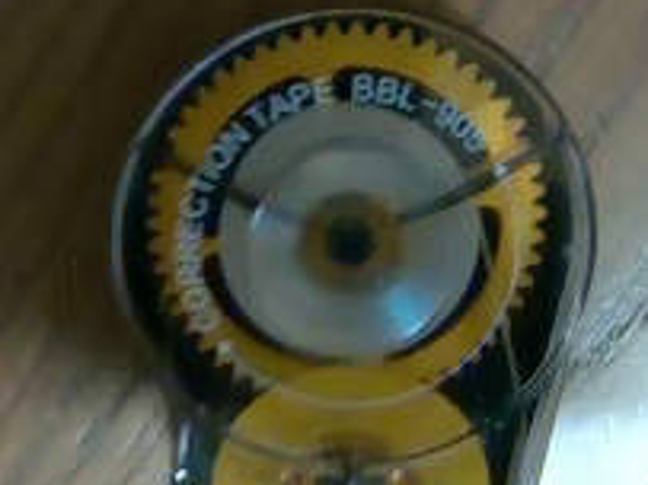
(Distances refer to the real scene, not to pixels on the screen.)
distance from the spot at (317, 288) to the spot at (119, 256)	0.8 inches
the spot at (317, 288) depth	4.0 inches
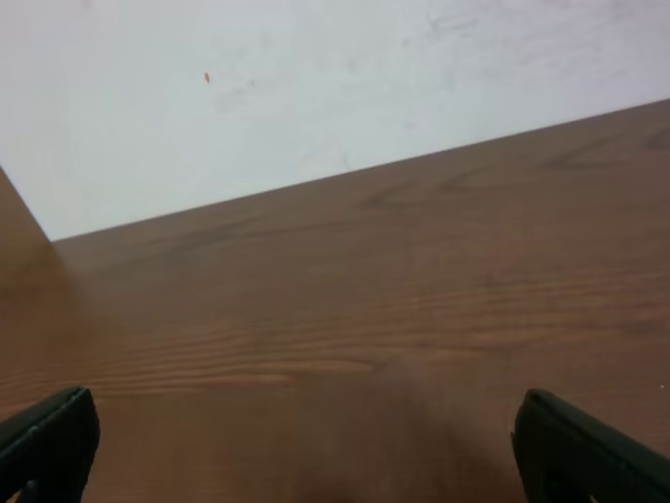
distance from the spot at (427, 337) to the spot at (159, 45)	18.5 inches
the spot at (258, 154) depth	24.1 inches
